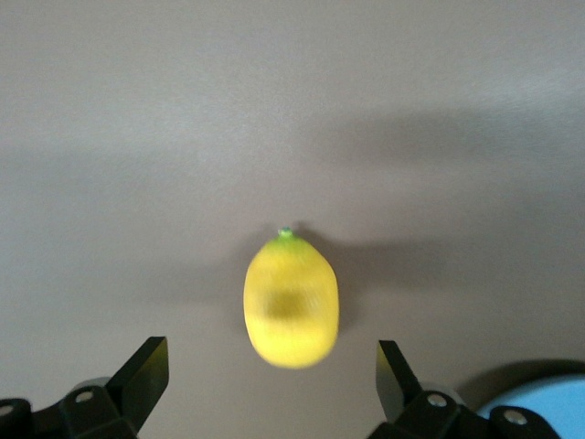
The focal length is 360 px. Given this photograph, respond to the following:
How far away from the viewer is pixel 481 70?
21.6 cm

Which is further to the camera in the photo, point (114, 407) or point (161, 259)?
point (161, 259)

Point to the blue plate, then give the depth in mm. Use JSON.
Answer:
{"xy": [541, 404], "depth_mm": 253}

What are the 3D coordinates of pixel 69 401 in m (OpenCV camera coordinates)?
(-0.065, 0.052, 0.101)

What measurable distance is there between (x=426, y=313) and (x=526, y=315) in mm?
70

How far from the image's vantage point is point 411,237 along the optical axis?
0.25 m

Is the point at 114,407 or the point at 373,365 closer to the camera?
the point at 114,407

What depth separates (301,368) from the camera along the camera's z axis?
0.918 ft

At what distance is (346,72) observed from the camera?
0.736 ft

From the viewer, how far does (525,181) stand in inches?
9.02

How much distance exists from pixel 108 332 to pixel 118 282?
48mm

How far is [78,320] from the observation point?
0.952ft

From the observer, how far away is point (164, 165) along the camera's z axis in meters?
0.25

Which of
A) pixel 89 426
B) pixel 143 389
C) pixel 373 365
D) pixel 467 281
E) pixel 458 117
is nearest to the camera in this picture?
pixel 89 426

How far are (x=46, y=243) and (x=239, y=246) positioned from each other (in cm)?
15.5

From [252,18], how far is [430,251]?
194 millimetres

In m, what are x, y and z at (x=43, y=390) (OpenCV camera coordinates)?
(-0.223, 0.148, 0.312)

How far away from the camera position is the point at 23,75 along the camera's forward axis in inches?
9.66
